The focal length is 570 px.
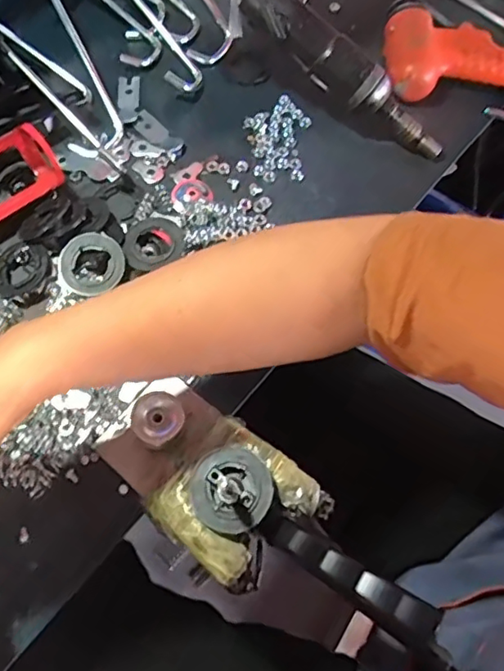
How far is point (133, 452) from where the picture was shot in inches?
14.96

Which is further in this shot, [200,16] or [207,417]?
[200,16]

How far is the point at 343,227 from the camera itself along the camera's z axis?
320 mm

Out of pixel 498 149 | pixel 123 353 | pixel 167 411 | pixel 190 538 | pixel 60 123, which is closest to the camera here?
pixel 123 353

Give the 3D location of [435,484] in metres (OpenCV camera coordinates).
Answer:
(0.134, 0.109, 0.445)

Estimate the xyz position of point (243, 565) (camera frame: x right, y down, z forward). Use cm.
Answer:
(-0.6, 12.9, 33.2)

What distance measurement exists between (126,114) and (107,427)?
11.43 inches

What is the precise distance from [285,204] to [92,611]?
0.349m

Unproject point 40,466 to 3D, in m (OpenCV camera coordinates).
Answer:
(-0.141, 0.086, 0.369)

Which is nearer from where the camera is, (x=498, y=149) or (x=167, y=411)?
(x=167, y=411)

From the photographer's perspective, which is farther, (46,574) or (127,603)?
(127,603)

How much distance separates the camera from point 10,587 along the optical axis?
0.345m

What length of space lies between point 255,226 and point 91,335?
0.733 feet

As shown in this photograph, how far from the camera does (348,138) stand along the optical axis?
503mm

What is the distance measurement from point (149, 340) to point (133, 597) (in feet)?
0.820

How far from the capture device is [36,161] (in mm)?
448

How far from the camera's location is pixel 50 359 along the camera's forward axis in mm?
262

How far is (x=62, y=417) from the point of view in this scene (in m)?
0.380

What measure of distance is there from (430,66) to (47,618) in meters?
0.535

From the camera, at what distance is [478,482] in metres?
0.434

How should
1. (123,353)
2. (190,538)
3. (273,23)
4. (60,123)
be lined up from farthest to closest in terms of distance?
(60,123)
(273,23)
(190,538)
(123,353)

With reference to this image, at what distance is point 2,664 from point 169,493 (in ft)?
0.438

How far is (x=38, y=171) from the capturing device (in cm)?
45.4
